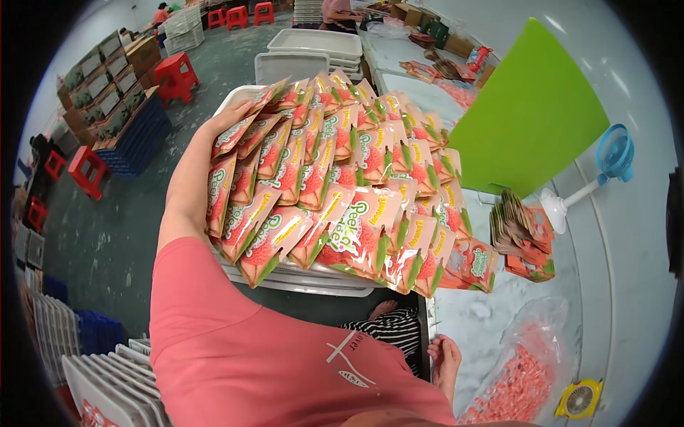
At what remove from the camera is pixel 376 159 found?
0.422 metres

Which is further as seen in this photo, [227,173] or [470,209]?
[470,209]

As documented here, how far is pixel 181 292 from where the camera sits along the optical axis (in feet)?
0.515

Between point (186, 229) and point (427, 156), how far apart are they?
1.521 feet

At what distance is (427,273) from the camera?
39.7cm

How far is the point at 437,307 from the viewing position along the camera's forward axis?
549 mm

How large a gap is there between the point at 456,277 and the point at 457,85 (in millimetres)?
1198

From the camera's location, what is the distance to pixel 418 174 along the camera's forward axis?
1.396 ft

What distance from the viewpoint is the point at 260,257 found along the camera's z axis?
0.348 meters

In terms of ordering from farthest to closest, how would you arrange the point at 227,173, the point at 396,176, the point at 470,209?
the point at 470,209, the point at 396,176, the point at 227,173

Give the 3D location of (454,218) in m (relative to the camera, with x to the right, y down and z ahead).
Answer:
(0.237, -0.008, 0.447)

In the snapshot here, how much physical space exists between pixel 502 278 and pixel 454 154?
0.467 metres

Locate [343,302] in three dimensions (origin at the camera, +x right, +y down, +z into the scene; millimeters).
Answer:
(-23, 389, 1026)

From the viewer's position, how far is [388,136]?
1.435 feet

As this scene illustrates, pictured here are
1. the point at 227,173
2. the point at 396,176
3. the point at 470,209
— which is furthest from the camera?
the point at 470,209

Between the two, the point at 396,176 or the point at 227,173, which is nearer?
the point at 227,173

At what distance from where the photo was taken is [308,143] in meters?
0.412

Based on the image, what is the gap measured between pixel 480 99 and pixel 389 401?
583 millimetres

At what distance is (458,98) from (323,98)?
96.0 centimetres

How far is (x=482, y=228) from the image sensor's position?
681 mm

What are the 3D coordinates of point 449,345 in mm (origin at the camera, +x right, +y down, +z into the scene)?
(257, 312, 448)

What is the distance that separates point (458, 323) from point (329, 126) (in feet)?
2.065
